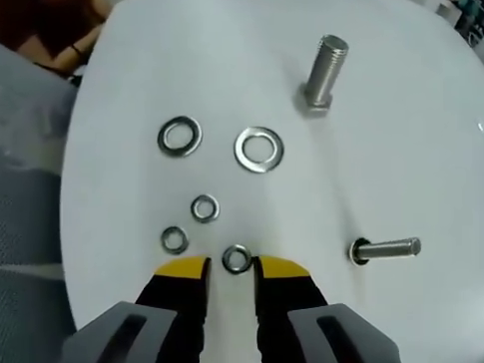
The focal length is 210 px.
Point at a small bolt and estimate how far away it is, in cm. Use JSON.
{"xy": [385, 247], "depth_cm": 8.3}
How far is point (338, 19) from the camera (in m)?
0.223
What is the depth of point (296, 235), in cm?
12.7
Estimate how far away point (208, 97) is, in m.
0.176
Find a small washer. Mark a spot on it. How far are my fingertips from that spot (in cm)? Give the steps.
Where the fingertips would meet: at (229, 260), depth ≈ 12.5 cm
Small washer: at (237, 258), depth ≈ 12.5 cm
Forward = object depth − fingertip depth = 12.5 − 12.5 = 0.0 cm
Right of the fingertips ≈ 0.5 cm
Down from the fingertips ≈ -0.2 cm
Straight-line distance = √(forward² + right² + down²) = √(0.0² + 0.5² + (-0.2)²) = 0.5 cm
